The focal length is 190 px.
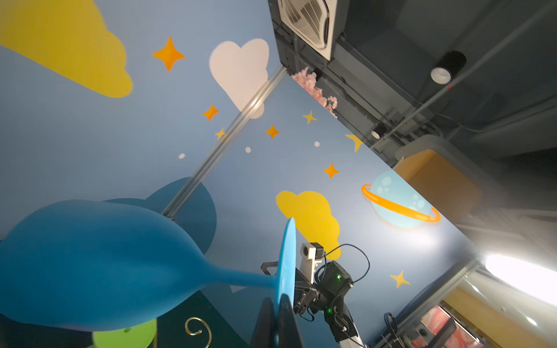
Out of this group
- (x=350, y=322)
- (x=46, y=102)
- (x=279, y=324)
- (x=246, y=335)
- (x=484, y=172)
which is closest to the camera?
(x=279, y=324)

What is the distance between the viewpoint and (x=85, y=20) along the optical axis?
31.7 centimetres

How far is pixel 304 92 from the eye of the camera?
2.738ft

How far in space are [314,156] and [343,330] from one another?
581 millimetres

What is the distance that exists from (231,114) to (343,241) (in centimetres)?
67.8

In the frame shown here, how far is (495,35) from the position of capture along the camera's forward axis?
73.56 inches

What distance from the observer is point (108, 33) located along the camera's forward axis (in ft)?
1.140

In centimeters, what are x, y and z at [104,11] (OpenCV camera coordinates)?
(-28.1, -28.3, 32.5)

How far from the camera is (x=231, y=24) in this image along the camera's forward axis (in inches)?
20.40

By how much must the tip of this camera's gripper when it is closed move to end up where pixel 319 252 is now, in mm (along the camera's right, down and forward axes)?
(110, 82, 381)

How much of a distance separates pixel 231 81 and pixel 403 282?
0.966 m

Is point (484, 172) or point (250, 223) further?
point (484, 172)

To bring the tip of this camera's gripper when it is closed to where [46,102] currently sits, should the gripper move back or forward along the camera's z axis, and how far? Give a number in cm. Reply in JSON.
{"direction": "forward", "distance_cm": 25.4}

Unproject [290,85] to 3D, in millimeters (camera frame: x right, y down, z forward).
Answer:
(71, -436, 843)

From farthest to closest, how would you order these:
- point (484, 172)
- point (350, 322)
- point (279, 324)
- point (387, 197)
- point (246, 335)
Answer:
point (484, 172) > point (246, 335) > point (387, 197) > point (350, 322) > point (279, 324)

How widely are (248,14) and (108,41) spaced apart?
0.351 metres

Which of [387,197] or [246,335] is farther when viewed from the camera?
[246,335]

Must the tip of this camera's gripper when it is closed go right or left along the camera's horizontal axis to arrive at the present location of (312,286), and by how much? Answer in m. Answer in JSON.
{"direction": "right", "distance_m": 0.087}

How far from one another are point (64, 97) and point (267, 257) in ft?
2.523

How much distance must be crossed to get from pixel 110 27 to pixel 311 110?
662mm

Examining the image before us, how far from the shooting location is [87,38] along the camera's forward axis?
1.087 feet

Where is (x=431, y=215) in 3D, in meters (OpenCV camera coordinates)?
(0.617, 0.080, 0.769)

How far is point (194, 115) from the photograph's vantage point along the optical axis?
0.649m

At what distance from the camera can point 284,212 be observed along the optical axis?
34.06 inches

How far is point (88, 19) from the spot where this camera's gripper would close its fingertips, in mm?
489

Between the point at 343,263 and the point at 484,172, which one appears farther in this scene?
the point at 484,172

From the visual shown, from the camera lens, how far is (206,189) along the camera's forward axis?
930 mm
